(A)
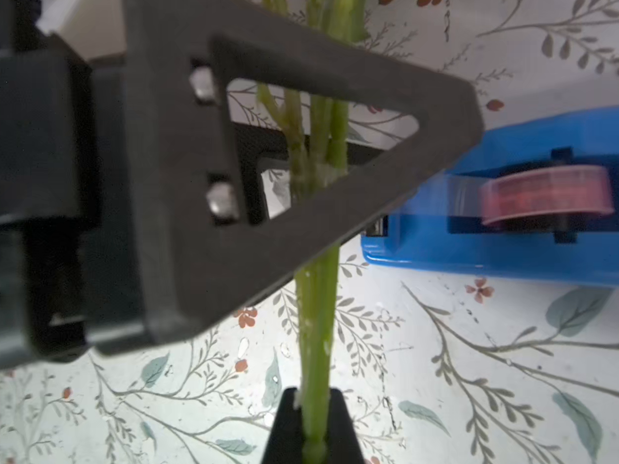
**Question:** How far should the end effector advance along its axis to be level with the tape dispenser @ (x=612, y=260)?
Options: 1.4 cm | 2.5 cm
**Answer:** 2.5 cm

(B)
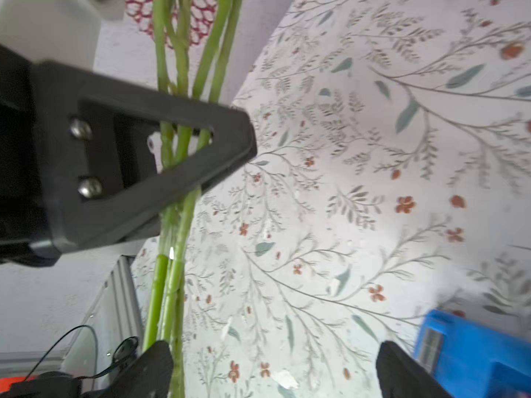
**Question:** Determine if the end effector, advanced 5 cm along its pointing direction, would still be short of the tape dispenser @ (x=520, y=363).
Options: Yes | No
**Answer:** No

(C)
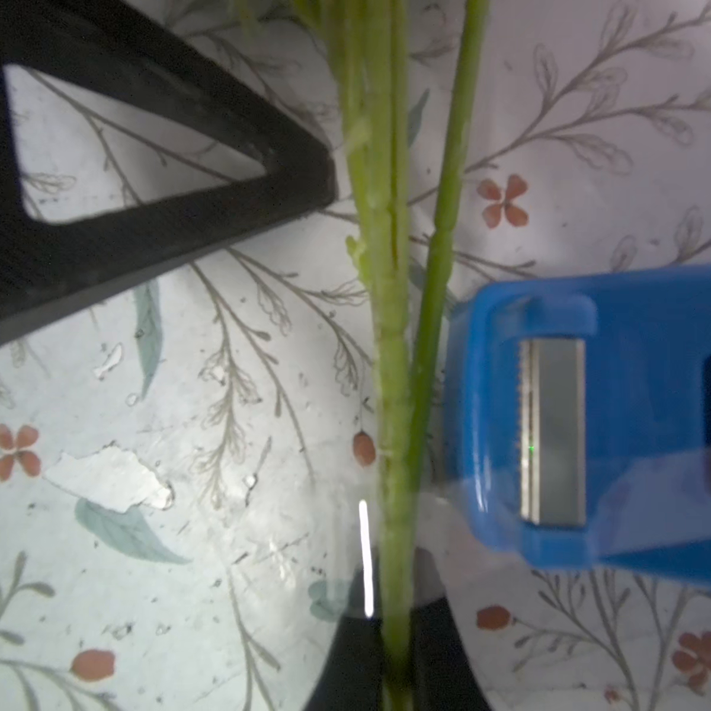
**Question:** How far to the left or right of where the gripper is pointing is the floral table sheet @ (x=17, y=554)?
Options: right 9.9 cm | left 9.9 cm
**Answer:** left 9.9 cm

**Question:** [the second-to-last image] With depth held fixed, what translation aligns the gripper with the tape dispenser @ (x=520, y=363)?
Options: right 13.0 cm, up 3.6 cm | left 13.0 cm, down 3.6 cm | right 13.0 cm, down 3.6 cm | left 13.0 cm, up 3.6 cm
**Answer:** right 13.0 cm, down 3.6 cm

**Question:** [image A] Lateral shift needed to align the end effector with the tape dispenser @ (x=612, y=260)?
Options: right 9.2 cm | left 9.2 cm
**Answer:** right 9.2 cm

